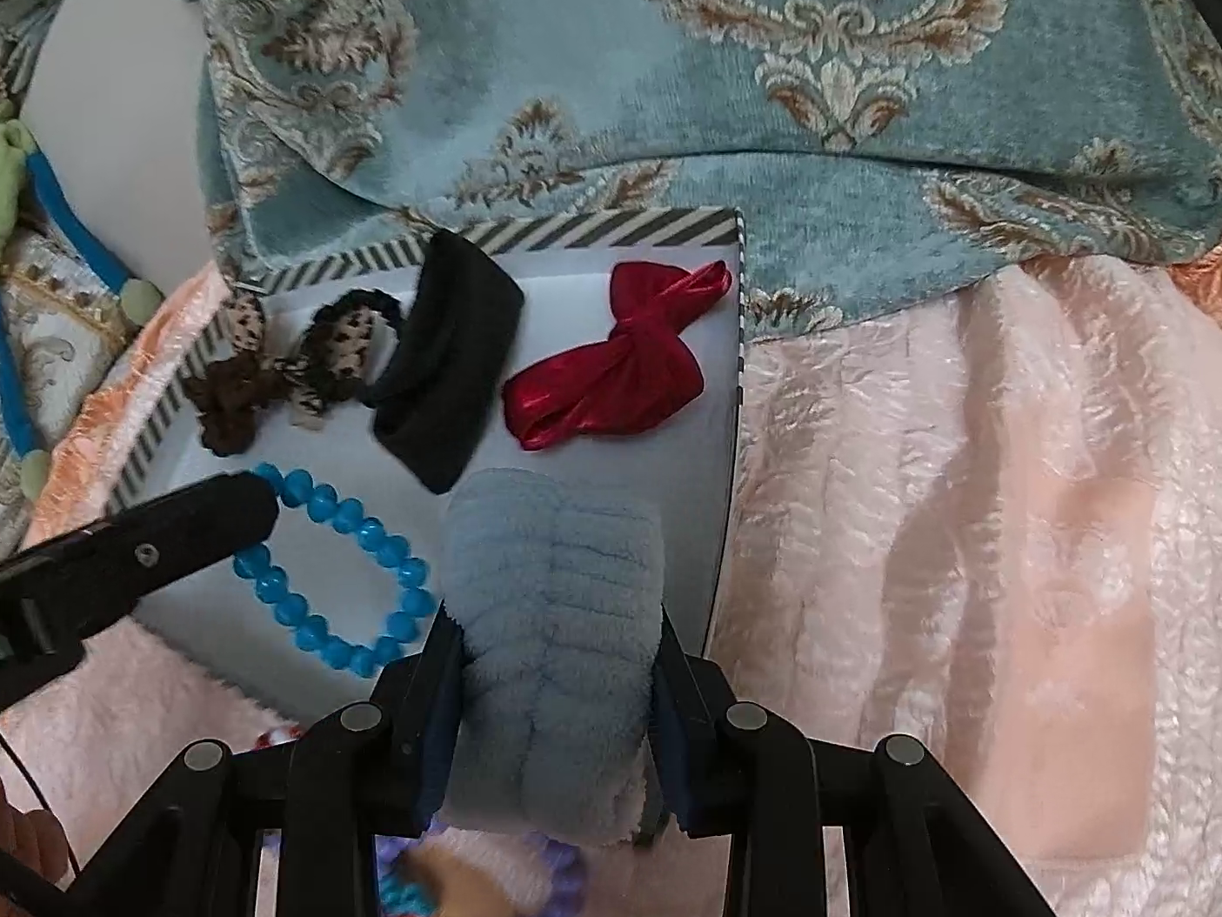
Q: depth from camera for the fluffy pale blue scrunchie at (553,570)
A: Approximately 0.104 m
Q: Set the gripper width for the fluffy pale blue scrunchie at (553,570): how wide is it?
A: Approximately 0.036 m
